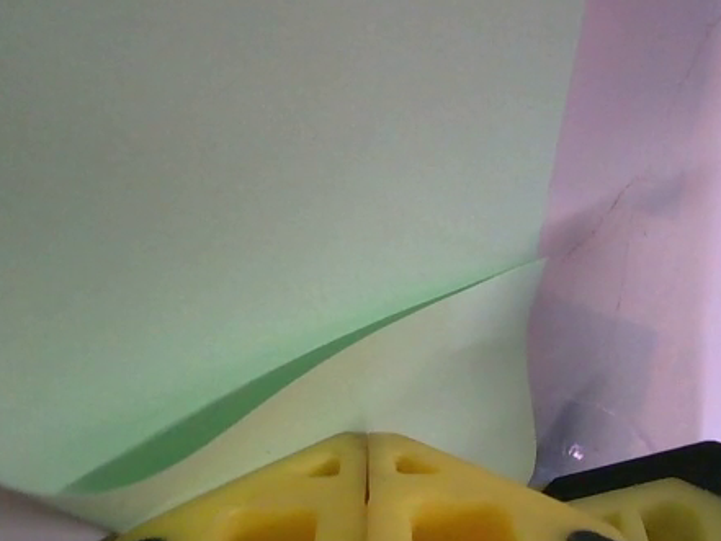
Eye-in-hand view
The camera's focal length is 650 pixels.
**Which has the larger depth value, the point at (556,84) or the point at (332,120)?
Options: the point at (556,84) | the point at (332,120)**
the point at (556,84)

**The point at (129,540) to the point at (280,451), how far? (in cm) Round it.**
2 cm.

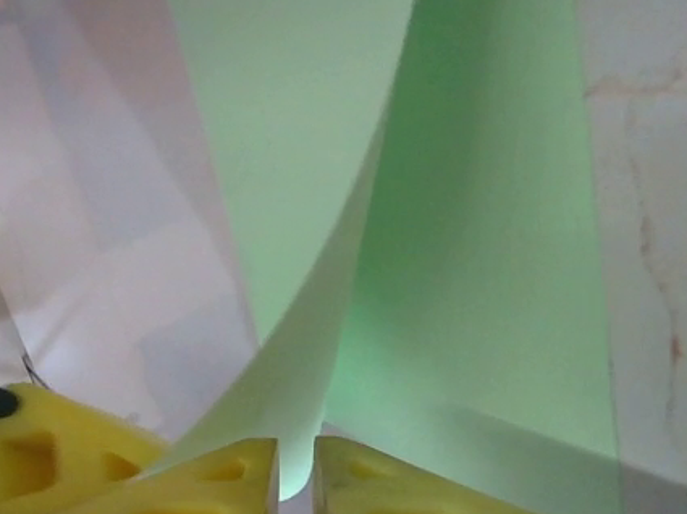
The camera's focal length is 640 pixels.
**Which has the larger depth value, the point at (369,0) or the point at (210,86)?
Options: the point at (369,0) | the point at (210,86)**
the point at (210,86)

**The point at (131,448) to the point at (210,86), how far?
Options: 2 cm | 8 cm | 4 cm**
8 cm

